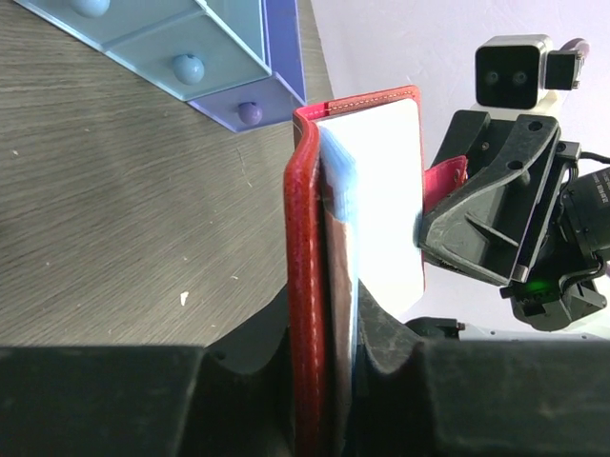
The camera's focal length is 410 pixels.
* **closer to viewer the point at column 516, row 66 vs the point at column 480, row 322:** the point at column 516, row 66
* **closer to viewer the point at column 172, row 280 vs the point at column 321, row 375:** the point at column 321, row 375
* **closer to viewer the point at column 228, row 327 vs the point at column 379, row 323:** the point at column 379, row 323
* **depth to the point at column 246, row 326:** 9 cm
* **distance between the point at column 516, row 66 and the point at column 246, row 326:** 25 cm
